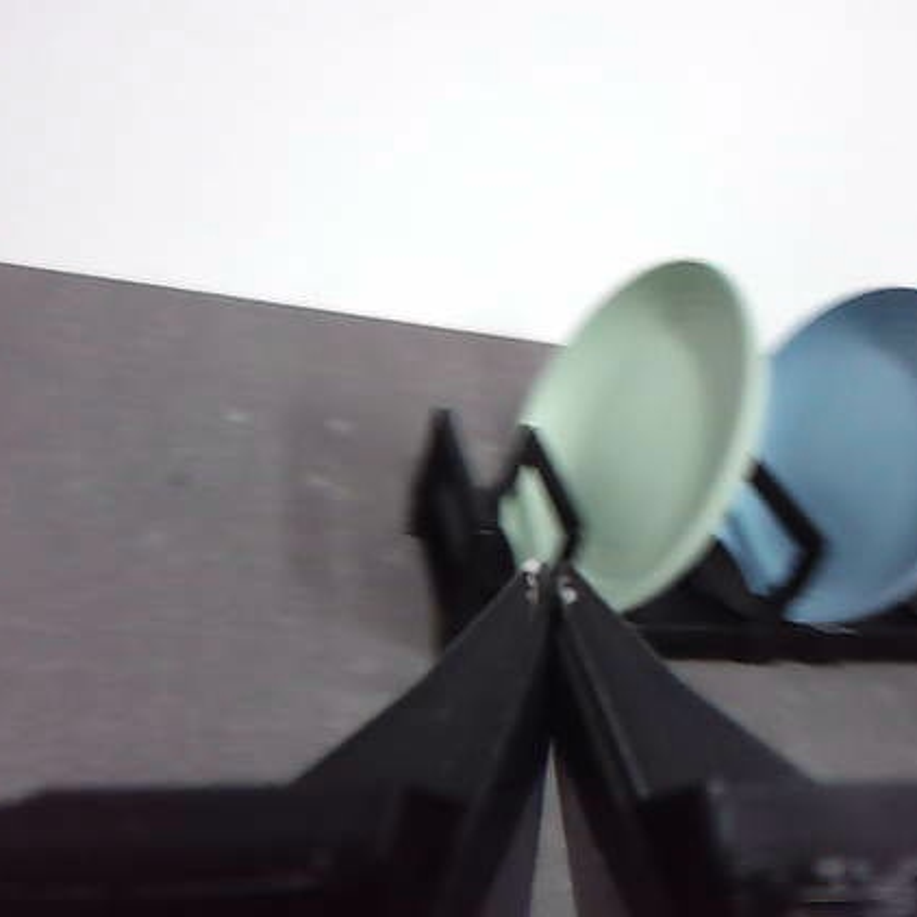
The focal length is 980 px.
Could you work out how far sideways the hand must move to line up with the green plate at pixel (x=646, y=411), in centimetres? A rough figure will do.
5 cm to the right.
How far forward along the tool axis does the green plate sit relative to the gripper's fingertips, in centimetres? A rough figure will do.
39 cm.
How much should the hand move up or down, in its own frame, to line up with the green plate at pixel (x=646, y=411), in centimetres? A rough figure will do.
12 cm down.
